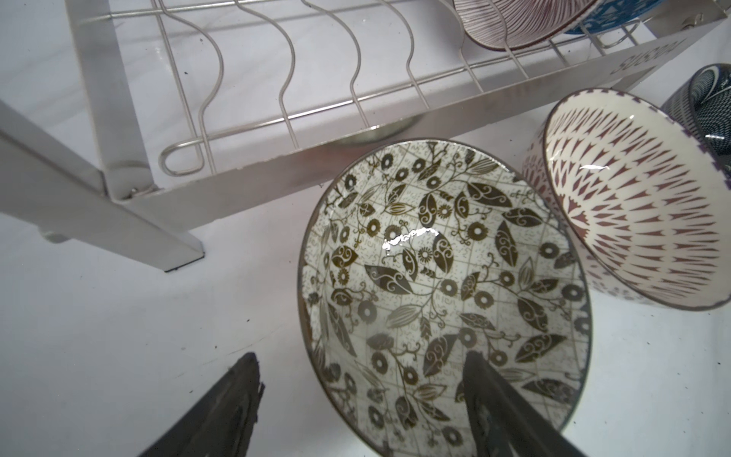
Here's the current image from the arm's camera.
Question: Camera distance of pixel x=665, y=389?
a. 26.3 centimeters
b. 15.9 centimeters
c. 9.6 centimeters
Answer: b

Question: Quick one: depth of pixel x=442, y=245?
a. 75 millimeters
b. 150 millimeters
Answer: b

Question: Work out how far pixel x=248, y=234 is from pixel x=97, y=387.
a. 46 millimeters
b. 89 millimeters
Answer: b

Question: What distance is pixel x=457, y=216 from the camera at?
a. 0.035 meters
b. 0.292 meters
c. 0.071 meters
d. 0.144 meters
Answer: d

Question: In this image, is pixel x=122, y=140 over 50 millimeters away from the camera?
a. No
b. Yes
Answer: b

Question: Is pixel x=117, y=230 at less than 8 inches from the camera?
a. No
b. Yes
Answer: b

